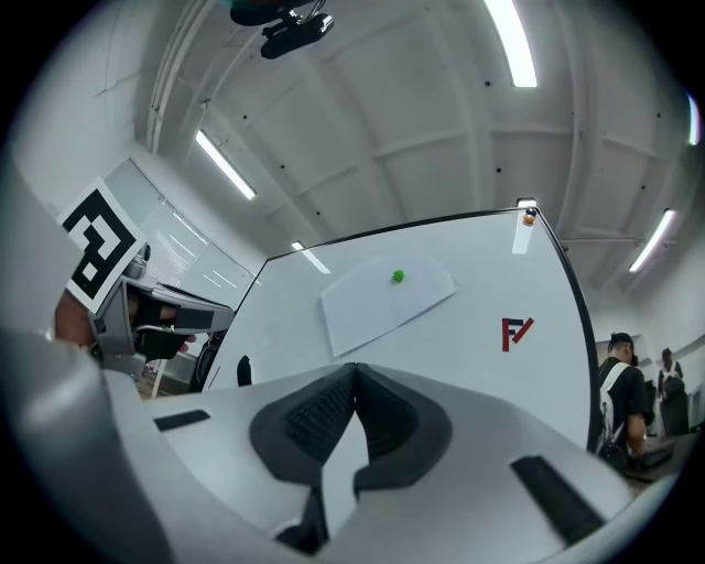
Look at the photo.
(1) I'd like the distance from the camera to the spot at (458, 238). (Unit: cm) Use a full sentence.
Solution: The spot at (458, 238) appears at a camera distance of 36.7cm.
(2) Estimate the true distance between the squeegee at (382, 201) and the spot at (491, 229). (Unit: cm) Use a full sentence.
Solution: This photo doesn't show any squeegee.
(3) Distance of the paper at (380, 300) from the lens in cm? Use a full sentence.
Solution: Judging by eye, the paper at (380, 300) is 38.2cm from the camera.
(4) How far away from the viewer does the spot at (499, 204) sit in cm? Use a full sentence.
Solution: From the lens, the spot at (499, 204) is about 188.5cm away.
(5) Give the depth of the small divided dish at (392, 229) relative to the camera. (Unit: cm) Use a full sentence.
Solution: I can't answer that: there isn't a small divided dish in the photo.
(6) Can you see the magnet?
Solution: Yep.
